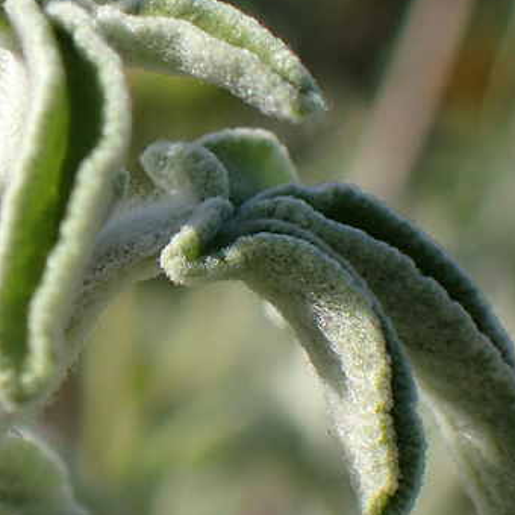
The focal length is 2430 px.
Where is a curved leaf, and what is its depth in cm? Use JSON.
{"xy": [49, 200], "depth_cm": 11.0}
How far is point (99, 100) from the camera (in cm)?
11.3
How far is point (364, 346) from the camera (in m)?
0.114
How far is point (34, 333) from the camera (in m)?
0.106
